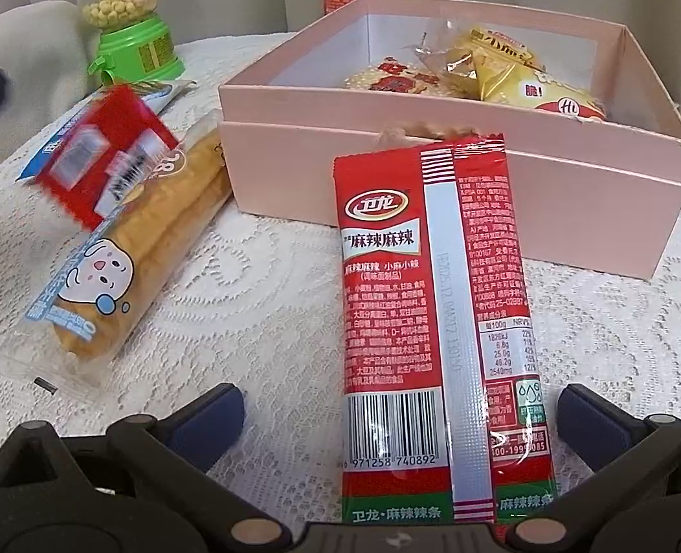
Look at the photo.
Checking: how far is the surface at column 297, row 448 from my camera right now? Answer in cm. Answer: about 14.0 cm
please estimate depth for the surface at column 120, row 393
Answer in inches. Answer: about 6.4 in
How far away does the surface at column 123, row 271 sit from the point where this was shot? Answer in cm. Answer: about 17.1 cm
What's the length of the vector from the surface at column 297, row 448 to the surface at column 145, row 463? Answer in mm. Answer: about 75 mm
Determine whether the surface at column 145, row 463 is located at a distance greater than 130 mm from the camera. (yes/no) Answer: no
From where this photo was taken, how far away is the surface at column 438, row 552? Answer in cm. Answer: about 5.1 cm
